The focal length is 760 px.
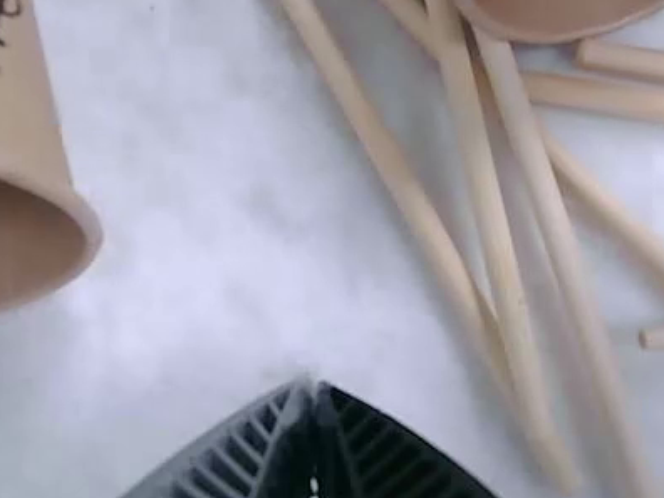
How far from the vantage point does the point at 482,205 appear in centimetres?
13.6

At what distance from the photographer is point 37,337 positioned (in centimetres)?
14.2

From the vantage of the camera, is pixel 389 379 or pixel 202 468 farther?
pixel 389 379

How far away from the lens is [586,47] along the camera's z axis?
13.9 cm

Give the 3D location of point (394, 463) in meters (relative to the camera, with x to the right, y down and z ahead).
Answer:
(0.009, 0.030, 0.106)

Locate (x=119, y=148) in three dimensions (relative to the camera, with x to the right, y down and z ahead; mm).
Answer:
(-41, -19, 148)

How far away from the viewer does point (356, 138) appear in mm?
144

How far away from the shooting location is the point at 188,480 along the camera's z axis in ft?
0.336

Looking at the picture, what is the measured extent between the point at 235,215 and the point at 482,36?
5.5 centimetres

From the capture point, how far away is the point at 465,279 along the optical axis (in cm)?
13.5

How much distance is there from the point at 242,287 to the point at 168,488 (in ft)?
0.153

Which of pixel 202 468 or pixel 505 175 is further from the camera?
pixel 505 175

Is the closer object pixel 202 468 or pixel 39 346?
pixel 202 468

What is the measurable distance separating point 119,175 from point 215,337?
0.120ft

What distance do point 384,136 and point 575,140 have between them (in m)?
0.036

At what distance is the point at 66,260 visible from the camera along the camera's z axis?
12.6 cm

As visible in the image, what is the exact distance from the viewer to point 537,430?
0.128 metres

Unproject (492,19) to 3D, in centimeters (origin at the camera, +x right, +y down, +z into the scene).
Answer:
(2.6, -3.8, 12.5)

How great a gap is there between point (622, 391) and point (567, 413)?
0.010 m

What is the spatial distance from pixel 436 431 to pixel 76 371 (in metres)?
0.067

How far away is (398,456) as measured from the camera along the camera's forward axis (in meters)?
0.107
